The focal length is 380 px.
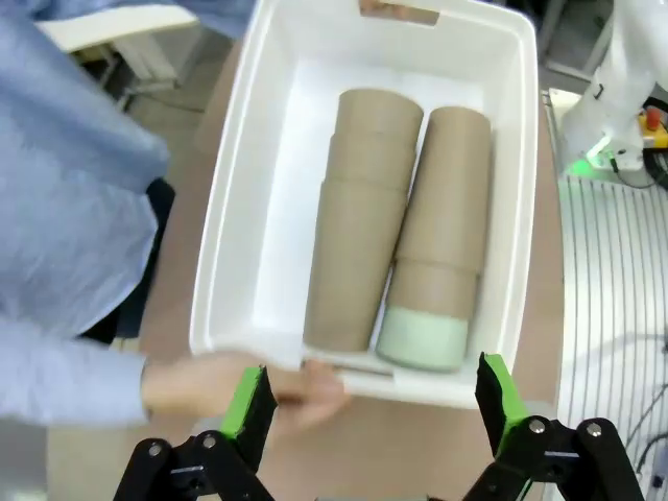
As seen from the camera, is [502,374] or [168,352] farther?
[168,352]

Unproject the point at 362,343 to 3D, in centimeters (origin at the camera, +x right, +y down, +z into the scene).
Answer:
(2.5, 7.9, 33.4)

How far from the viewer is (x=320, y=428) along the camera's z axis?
17.84 inches

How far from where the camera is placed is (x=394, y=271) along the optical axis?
13.47 inches

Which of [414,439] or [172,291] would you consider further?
[172,291]

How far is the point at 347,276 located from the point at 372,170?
3.61 inches

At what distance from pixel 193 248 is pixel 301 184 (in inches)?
9.71

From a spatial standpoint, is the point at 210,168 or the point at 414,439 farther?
the point at 210,168

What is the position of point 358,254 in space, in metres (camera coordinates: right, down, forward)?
(0.020, -0.002, 0.320)

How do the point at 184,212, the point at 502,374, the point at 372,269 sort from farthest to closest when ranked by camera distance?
the point at 184,212, the point at 372,269, the point at 502,374

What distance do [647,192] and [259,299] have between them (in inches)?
34.67

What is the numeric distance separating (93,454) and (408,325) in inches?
68.77

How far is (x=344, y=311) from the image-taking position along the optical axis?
0.325 metres

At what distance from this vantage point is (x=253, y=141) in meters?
0.331

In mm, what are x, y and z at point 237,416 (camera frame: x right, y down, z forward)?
(-29, 48, 105)

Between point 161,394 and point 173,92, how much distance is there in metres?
2.065

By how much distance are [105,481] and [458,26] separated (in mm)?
1938

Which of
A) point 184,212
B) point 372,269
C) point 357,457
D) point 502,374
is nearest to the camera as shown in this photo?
point 502,374

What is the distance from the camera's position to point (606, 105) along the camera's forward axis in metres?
0.558

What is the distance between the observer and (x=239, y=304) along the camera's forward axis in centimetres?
35.5

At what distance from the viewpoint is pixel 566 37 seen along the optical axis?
5.157 feet

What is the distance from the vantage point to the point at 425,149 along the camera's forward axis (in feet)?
1.116

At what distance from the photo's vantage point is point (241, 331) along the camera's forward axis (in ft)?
1.178
